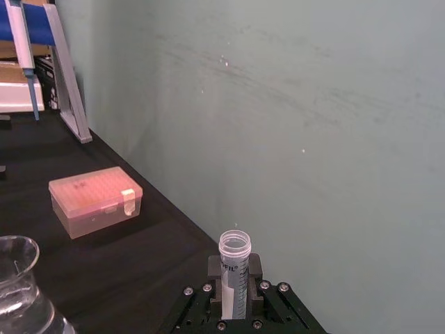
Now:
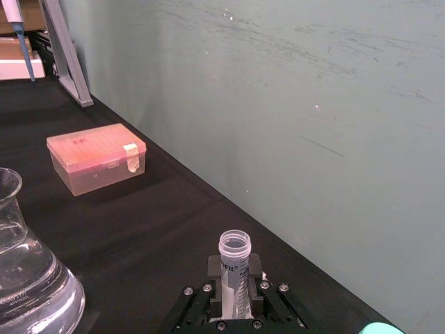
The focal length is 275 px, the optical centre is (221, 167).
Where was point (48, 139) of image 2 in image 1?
[50, 183]
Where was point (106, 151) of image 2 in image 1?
[105, 196]
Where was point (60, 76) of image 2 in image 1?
[62, 110]
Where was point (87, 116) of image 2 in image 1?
[85, 152]
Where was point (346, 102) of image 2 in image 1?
[330, 149]
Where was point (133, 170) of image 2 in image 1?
[129, 213]
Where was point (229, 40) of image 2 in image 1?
[223, 83]
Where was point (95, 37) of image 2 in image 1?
[95, 67]
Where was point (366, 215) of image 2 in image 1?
[349, 255]
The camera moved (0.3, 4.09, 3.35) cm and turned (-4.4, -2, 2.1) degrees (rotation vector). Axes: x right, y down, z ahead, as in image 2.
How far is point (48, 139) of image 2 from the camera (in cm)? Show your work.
Match in image 1: (50, 183)
Lens distortion: small
Corrected for the turn = (50, 183) rotated by (4.4, 2, -2.1) degrees = (64, 168)
Parallax in y = 168 - 139 = 29 px
Pixels from centre = 168 - 167 = 1 px
Depth = (focal length * move down - pixels from centre * move ahead) / parallax = (275 * 4.09 - 1 * 3.35) / 29 = (1124.75 - 3.35) / 29 = 1121.4 / 29 = 38.7 cm
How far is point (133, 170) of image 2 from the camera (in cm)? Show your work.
Match in image 1: (129, 213)
Lens distortion: small
Corrected for the turn = (129, 213) rotated by (4.4, 2, -2.1) degrees = (142, 194)
Parallax in y = 194 - 170 = 24 px
Pixels from centre = 194 - 167 = 27 px
Depth = (focal length * move down - pixels from centre * move ahead) / parallax = (275 * 4.09 - 27 * 3.35) / 24 = (1124.75 - 90.45) / 24 = 1034.3 / 24 = 43.1 cm
